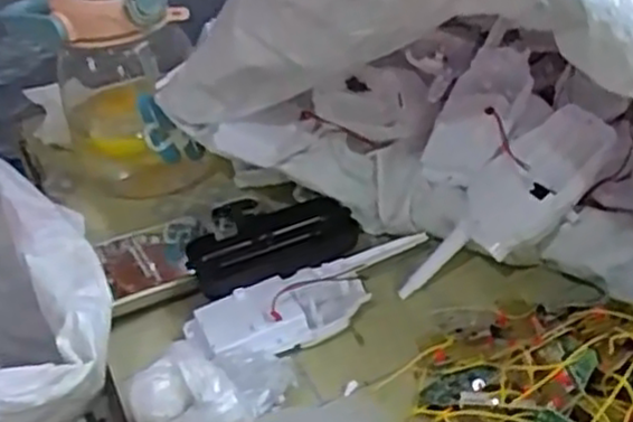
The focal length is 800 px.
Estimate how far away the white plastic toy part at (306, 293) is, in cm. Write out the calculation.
Edges: (194, 311), (427, 239)
Physical size ≈ 15.3 cm
Size in the image = √((427 − 194)² + (311 − 239)²) = 244 px
Distance = focal length × physical size ÷ size in the image = 800 × 15.3 ÷ 244 = 50.2 cm
